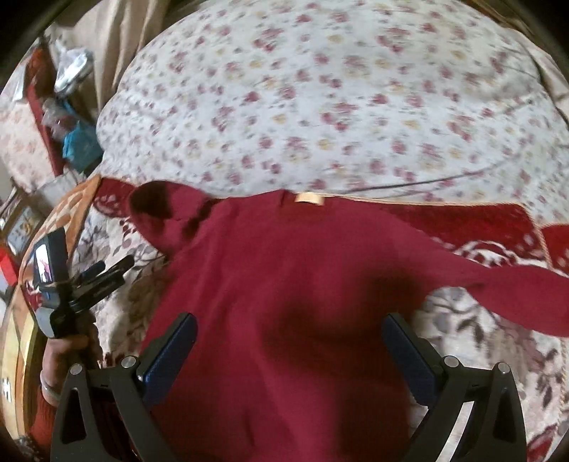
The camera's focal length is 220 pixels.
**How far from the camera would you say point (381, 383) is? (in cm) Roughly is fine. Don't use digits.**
Eighteen centimetres.

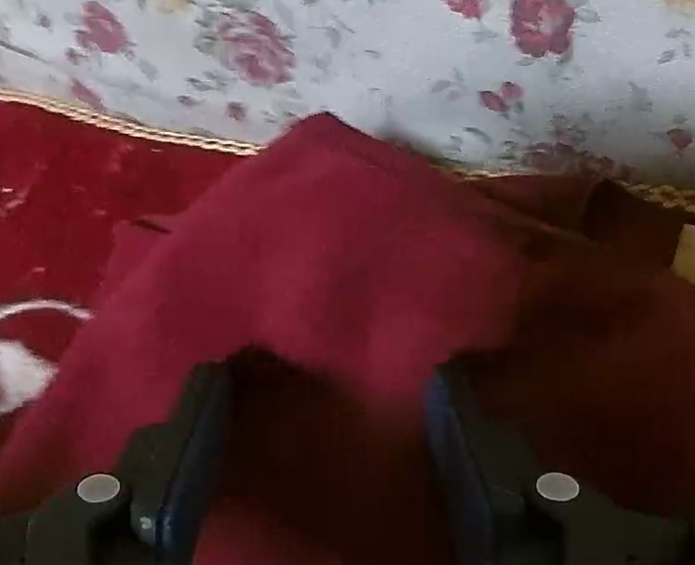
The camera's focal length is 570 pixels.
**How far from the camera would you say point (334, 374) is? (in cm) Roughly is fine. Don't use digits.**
Thirteen centimetres.

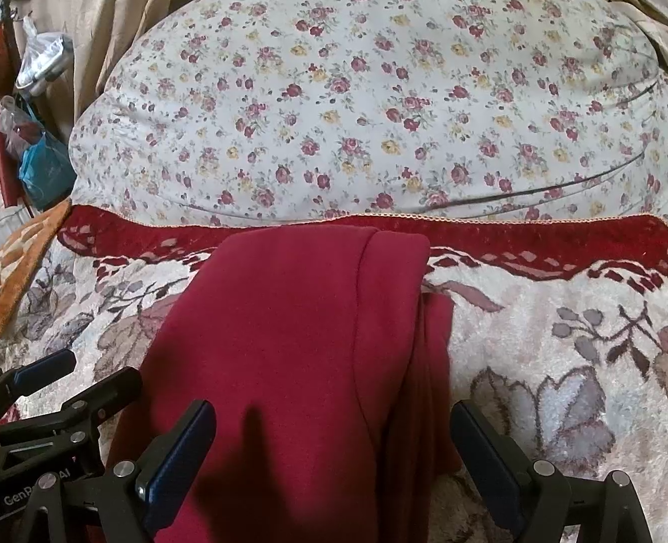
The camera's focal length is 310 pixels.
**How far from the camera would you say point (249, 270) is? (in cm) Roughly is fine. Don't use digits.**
Twenty-one centimetres.

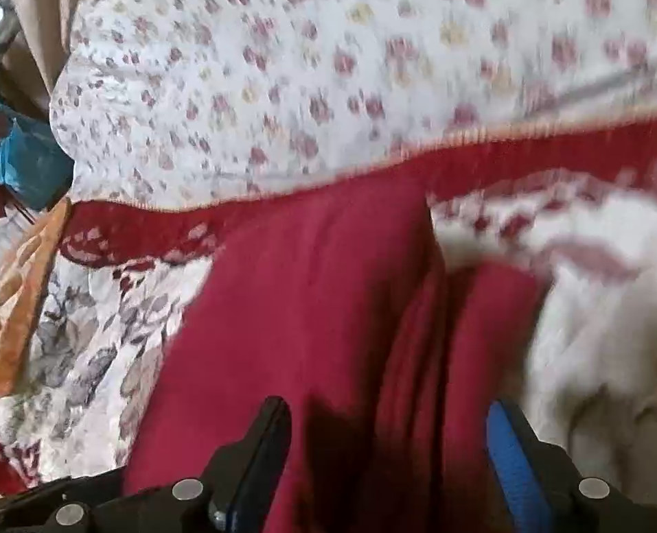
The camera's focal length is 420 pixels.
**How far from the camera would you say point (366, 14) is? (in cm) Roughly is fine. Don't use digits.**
Thirty-eight centimetres.

